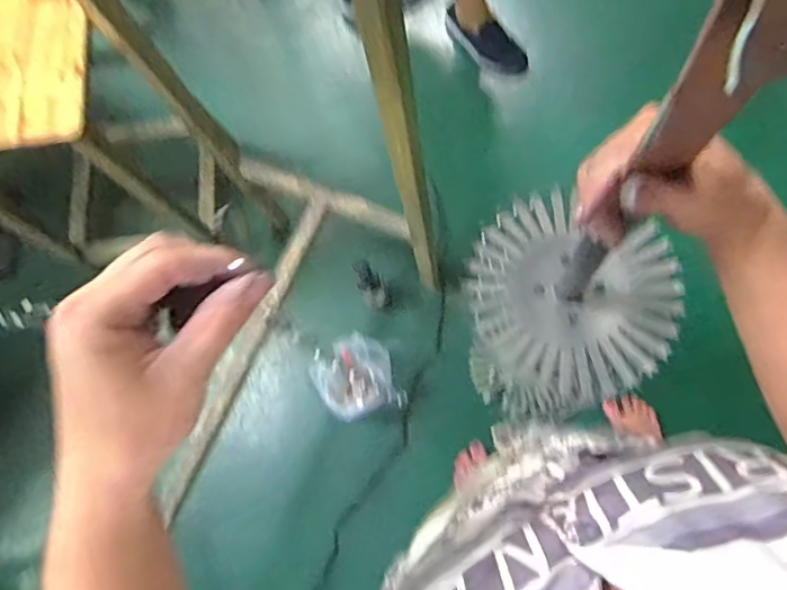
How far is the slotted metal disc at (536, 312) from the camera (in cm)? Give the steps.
Endpoints: (556, 188), (556, 421)
Physical size ≈ 22.8 cm
Apparent size = 421 - 188 = 233 px
Focal length ≈ 630 px
Depth = focal length * physical size / apparent size = 630 * 22.8 / 233 = 61.6 cm
